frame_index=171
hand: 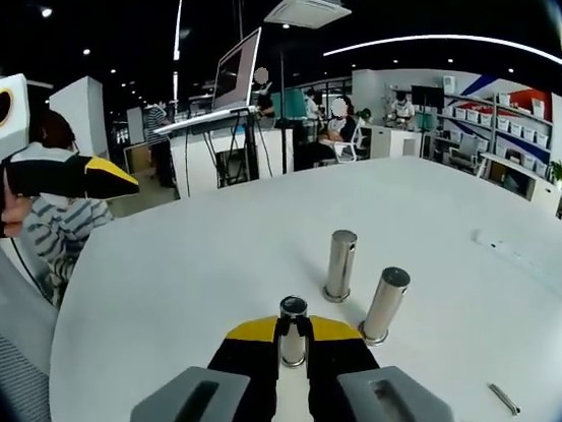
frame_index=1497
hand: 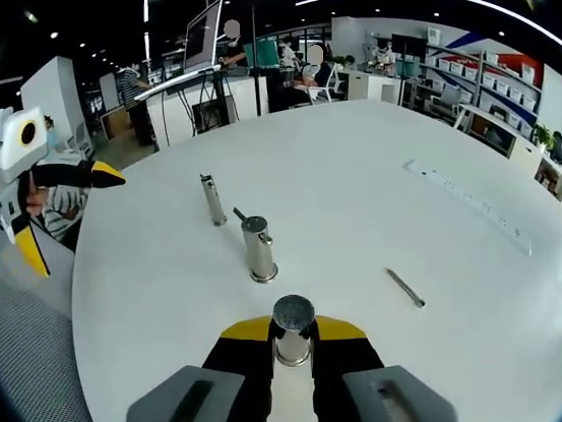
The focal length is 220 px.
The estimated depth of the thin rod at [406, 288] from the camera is seventeen centimetres.
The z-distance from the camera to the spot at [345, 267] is twenty centimetres.
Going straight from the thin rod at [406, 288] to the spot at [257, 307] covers fourteen centimetres.
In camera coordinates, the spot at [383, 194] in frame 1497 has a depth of twenty-eight centimetres.
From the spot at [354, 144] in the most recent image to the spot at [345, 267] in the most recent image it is thirty-one centimetres.
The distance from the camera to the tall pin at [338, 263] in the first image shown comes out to sixteen centimetres.
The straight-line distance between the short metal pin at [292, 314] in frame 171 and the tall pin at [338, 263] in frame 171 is seven centimetres.
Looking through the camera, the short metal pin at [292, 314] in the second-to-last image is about ten centimetres away.
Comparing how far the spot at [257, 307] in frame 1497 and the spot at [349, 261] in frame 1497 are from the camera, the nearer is the spot at [257, 307] in frame 1497.
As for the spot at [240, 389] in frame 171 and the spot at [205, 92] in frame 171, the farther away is the spot at [205, 92] in frame 171.
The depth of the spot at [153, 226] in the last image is twenty-six centimetres.
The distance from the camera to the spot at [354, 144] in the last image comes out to forty-two centimetres.
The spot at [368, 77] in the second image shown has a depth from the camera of two hundred fifty-three centimetres.
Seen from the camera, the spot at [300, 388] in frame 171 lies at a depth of eleven centimetres.
